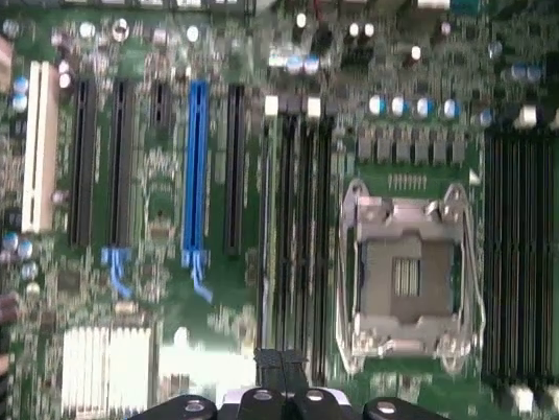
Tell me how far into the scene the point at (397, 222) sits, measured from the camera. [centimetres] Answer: That's 22.4 cm.
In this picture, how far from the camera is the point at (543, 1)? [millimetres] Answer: Maybe 243 mm.
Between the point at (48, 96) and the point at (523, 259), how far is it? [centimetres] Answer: ~27.2 cm
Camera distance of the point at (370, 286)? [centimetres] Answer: 22.6 cm, roughly.
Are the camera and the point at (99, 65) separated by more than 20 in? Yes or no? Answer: no
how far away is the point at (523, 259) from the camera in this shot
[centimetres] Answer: The point at (523, 259) sits about 23.4 cm away.
